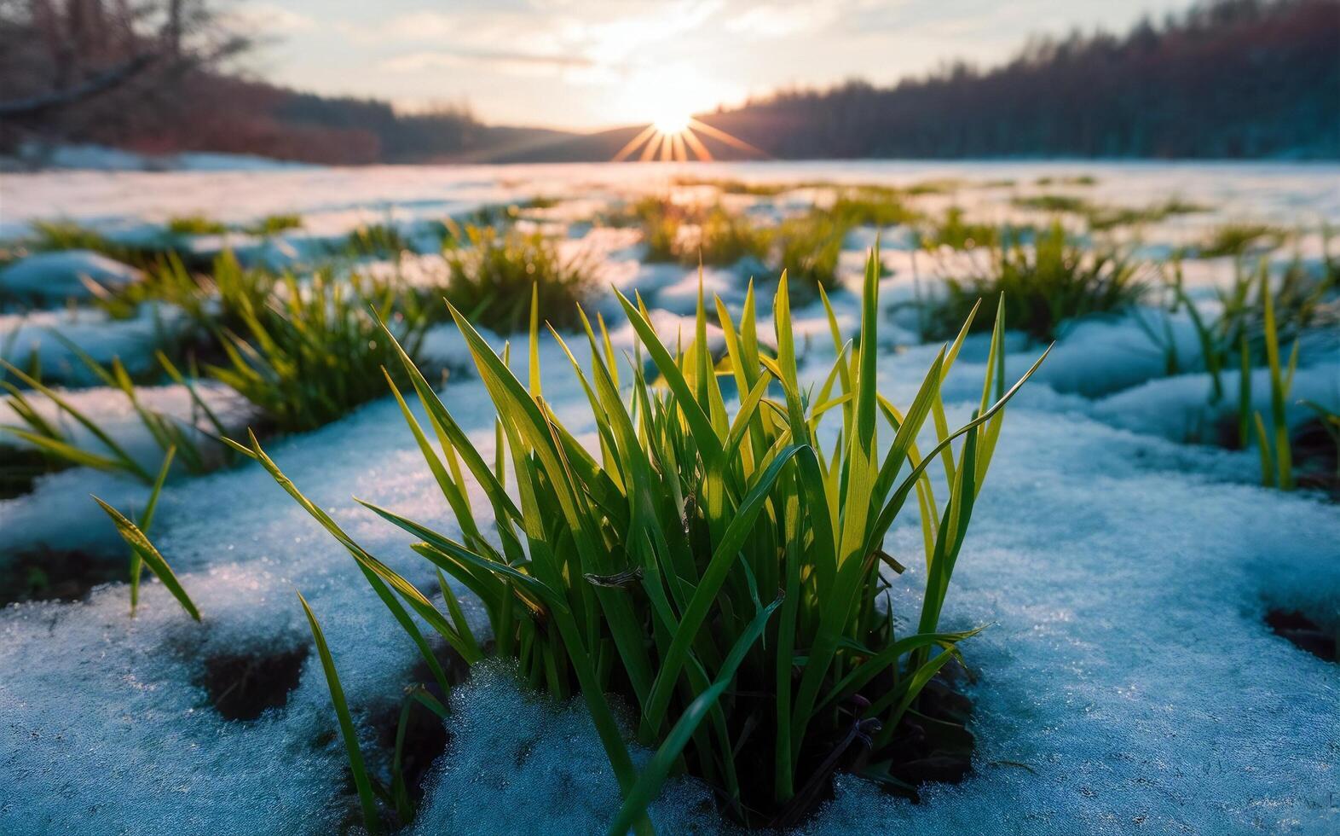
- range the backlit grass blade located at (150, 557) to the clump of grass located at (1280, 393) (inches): 26.4
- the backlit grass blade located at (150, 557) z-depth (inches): 16.6
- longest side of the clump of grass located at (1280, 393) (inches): 5.6
